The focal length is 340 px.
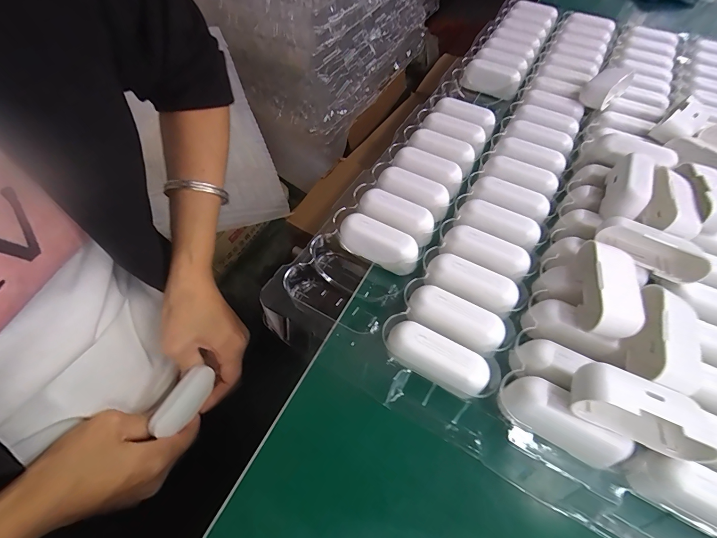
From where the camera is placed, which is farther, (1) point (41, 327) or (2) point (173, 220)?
(2) point (173, 220)

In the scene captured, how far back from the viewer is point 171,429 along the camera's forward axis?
28.4 centimetres

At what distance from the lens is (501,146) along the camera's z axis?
30.5cm

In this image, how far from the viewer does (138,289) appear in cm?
32.6

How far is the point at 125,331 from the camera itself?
11.58 inches

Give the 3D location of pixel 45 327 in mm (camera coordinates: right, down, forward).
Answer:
(-218, 41, 234)

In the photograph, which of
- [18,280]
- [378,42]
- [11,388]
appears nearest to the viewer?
[18,280]

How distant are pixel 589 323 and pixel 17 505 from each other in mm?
372

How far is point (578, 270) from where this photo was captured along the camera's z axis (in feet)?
0.746

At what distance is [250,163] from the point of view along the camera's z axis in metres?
0.671

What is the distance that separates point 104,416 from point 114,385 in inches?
1.26

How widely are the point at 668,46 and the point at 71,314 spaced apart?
0.670m

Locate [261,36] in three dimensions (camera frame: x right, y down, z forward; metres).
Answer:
(-0.203, -0.486, 0.700)

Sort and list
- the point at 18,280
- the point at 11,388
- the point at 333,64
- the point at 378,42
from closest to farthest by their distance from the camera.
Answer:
the point at 18,280 < the point at 11,388 < the point at 333,64 < the point at 378,42

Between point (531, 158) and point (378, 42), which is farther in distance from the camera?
point (378, 42)

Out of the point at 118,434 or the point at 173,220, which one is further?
the point at 173,220

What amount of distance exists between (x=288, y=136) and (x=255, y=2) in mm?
319

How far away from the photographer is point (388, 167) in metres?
0.289

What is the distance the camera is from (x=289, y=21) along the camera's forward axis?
2.155 ft

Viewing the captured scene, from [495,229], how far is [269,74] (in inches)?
31.90

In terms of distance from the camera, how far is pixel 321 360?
221 millimetres

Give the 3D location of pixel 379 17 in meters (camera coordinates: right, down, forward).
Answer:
(0.050, -0.602, 0.804)

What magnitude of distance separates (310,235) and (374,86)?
1.647ft
